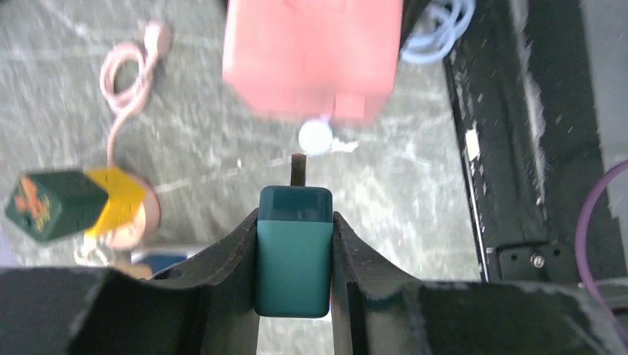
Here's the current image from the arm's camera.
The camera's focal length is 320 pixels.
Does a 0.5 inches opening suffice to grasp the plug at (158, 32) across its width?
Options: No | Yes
No
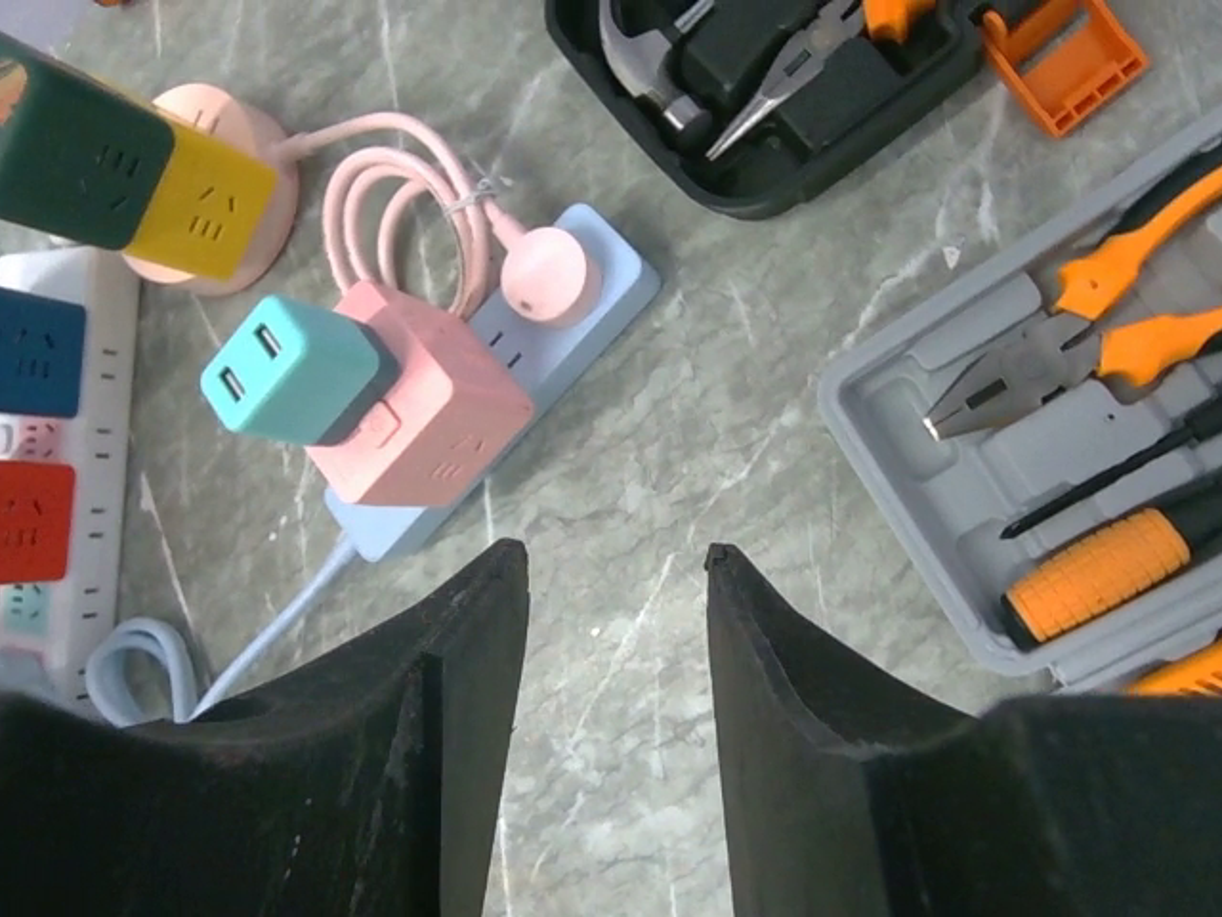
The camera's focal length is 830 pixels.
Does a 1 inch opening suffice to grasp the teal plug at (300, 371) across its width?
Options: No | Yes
No
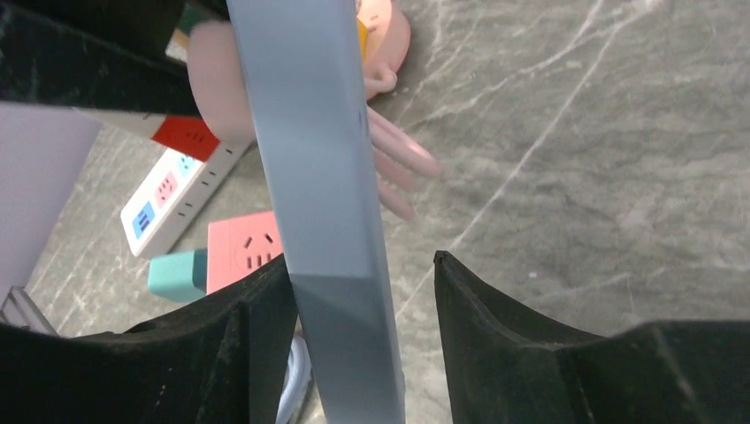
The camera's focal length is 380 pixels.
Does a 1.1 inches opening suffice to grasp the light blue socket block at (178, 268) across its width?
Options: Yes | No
No
